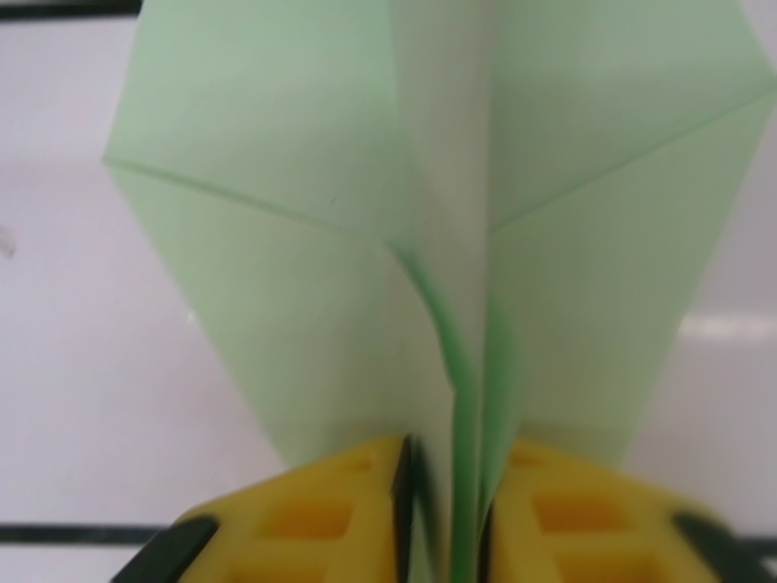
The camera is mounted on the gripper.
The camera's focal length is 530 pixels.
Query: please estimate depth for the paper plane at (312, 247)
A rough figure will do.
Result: That's 4 inches.
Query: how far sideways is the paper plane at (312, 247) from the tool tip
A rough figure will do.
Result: Approximately 1 inch to the left.
